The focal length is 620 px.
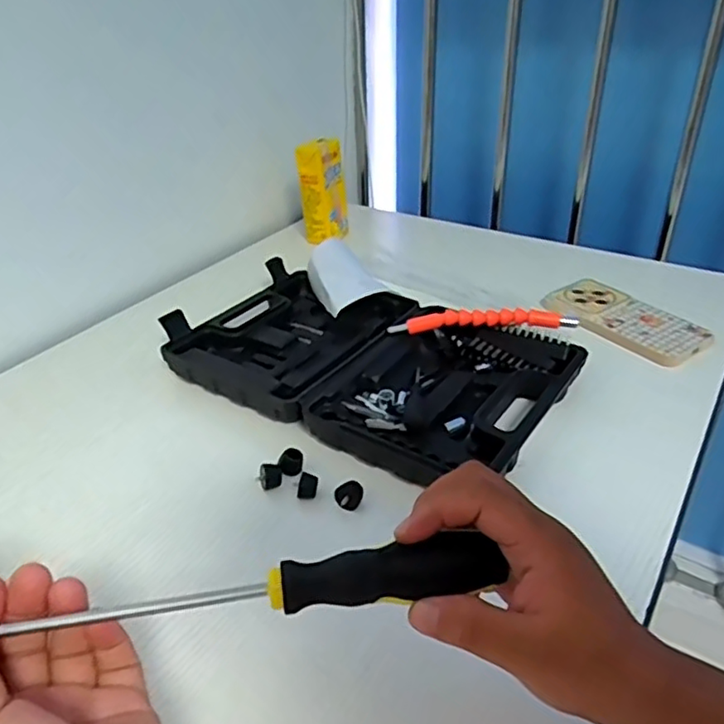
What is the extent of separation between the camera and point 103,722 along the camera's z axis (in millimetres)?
249

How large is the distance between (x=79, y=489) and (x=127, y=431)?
0.070 m

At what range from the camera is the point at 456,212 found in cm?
105.7

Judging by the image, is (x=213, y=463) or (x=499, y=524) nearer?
(x=499, y=524)

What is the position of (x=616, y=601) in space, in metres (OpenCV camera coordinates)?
(0.111, 0.105, 0.271)

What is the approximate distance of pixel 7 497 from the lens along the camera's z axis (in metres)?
0.476

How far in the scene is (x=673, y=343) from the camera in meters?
0.598

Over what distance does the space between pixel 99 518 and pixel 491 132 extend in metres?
0.802

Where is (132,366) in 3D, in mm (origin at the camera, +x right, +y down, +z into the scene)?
(-235, 5, 634)

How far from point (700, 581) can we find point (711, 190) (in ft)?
2.247

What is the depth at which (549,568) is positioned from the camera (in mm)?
254

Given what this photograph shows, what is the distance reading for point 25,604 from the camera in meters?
0.255

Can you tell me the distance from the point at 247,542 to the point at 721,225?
1018 millimetres

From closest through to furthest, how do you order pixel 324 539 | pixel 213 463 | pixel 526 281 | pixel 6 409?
pixel 324 539 < pixel 213 463 < pixel 6 409 < pixel 526 281

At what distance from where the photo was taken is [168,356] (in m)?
0.579

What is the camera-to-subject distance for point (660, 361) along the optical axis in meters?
0.588

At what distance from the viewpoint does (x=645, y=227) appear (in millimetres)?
1026

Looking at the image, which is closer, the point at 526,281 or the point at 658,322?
the point at 658,322

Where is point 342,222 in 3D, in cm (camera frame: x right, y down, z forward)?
(-2.8, -19.8, 88.0)

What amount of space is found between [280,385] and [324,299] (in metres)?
0.166

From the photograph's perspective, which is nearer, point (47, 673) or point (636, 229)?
point (47, 673)

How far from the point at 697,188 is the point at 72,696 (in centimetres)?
109.2

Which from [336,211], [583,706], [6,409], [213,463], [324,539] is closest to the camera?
[583,706]
